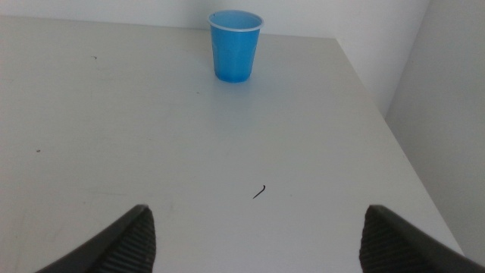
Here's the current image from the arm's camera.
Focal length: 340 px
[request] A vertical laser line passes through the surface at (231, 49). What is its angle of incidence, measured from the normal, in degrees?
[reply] about 78 deg
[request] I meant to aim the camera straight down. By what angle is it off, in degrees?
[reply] about 52 deg
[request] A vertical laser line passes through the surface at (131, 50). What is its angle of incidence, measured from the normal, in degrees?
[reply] about 0 deg
